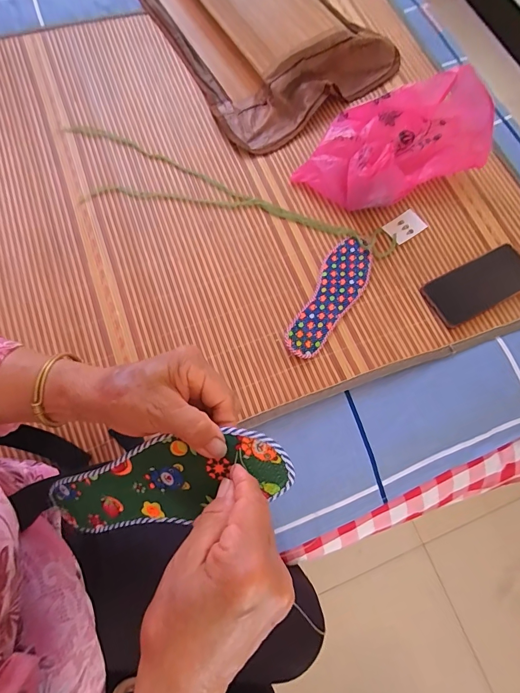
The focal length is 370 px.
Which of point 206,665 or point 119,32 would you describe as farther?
point 119,32

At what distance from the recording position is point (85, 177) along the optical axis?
0.630m

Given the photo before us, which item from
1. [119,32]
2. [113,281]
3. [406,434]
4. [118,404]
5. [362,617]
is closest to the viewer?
[118,404]

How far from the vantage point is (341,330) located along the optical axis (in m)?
0.523

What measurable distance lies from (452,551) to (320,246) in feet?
2.667

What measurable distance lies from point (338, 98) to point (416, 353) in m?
0.502

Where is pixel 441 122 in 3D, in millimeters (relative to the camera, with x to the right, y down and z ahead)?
(282, -349, 569)

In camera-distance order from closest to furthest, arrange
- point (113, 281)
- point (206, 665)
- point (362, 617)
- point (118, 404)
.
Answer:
point (206, 665) → point (118, 404) → point (113, 281) → point (362, 617)

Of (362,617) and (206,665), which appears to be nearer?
(206,665)

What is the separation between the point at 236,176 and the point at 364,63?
327 mm

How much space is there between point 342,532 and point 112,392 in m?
0.370

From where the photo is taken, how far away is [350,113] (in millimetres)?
600

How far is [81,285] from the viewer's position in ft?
1.783

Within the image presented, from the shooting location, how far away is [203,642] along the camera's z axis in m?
0.176

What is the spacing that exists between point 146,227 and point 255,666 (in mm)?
594

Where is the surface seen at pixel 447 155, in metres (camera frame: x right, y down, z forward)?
(0.298, -0.304, 0.582)

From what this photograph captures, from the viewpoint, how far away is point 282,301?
535mm

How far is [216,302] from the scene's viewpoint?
1.766 feet

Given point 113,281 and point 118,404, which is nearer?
point 118,404

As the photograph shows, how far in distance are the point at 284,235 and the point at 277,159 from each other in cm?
15.9

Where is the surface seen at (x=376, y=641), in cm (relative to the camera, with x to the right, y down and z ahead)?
(26.7, 67.7, 83.8)

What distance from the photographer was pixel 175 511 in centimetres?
27.8

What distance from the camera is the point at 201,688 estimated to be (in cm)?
17.9
